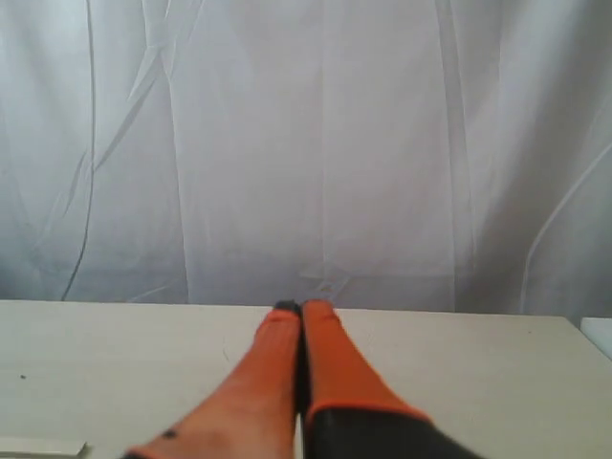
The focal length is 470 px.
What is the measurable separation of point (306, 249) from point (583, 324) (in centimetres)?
42.6

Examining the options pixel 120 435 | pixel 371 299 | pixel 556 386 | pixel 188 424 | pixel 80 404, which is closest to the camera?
pixel 188 424

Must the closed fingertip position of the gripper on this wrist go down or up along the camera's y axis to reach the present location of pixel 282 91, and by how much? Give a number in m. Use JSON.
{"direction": "up", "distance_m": 0.217}

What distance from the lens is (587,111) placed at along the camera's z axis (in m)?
0.704

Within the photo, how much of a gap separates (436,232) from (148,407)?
0.505 meters

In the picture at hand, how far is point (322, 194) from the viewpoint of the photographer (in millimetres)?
784

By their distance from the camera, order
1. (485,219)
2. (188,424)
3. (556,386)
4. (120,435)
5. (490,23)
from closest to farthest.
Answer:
(188,424) → (120,435) → (556,386) → (490,23) → (485,219)

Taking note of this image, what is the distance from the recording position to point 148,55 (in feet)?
2.433

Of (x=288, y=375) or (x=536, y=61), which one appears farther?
(x=536, y=61)

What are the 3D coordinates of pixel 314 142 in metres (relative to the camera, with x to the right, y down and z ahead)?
(0.015, -0.107, 0.760)

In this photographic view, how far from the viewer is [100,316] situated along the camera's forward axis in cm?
69.7

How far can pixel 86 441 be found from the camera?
17.81 inches

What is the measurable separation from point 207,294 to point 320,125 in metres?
0.371

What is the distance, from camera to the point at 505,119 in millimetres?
719

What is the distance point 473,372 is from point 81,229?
686 millimetres

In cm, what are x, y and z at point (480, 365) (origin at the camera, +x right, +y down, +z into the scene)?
(21.3, 19.0, 57.6)

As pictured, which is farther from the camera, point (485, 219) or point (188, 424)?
point (485, 219)

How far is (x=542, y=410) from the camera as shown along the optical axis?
1.637 ft

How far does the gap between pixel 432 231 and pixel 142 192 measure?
1.631 ft

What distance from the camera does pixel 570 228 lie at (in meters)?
0.761

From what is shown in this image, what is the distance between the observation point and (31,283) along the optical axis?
904 mm

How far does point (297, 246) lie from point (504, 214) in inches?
13.45

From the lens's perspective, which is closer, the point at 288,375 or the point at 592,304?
the point at 288,375

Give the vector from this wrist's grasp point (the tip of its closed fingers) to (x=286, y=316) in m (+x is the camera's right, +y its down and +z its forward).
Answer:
(-0.003, -0.008, -0.016)

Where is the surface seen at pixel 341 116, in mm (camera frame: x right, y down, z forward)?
(59, -147, 742)

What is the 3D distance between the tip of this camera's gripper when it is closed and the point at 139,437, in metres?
0.417

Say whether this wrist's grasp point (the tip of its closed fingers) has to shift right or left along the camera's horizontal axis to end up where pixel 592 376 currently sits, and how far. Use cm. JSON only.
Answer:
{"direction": "right", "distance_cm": 33.8}
